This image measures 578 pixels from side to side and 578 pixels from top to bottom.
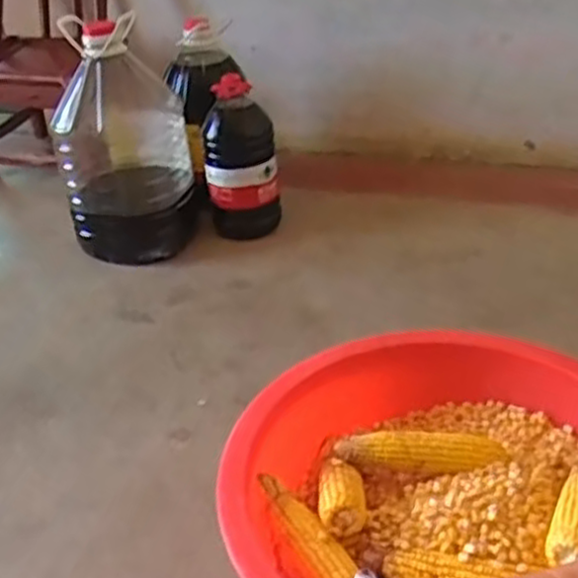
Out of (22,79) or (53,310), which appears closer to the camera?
(53,310)

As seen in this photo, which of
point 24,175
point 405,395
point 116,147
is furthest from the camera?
point 24,175

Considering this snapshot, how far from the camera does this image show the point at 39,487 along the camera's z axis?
1047 millimetres

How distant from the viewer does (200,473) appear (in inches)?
41.47

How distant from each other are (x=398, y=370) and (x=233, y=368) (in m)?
0.355

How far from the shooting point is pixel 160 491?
1.032 meters

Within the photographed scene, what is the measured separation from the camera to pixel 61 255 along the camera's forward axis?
1.584m

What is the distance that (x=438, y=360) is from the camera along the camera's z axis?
3.413 ft

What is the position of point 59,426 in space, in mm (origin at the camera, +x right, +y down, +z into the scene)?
(-359, 215, 1168)

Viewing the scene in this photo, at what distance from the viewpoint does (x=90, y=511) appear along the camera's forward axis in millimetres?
1007

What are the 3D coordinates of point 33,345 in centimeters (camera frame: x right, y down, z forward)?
(-45.5, 10.0, 132.7)

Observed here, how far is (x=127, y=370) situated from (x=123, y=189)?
0.443m

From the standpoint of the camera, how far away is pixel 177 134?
1569mm

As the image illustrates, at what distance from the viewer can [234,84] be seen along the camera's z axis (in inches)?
56.86

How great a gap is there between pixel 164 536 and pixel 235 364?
396 millimetres

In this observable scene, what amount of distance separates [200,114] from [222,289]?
0.379 m

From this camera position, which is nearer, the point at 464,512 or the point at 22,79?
the point at 464,512

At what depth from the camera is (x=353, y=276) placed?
139.6cm

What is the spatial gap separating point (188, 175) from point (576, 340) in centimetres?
85.6

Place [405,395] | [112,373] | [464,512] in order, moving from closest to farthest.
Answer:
[464,512], [405,395], [112,373]

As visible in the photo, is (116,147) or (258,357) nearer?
(258,357)

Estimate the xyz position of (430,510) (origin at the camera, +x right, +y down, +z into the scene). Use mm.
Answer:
(158, 248, 840)

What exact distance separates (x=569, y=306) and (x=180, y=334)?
2.332ft
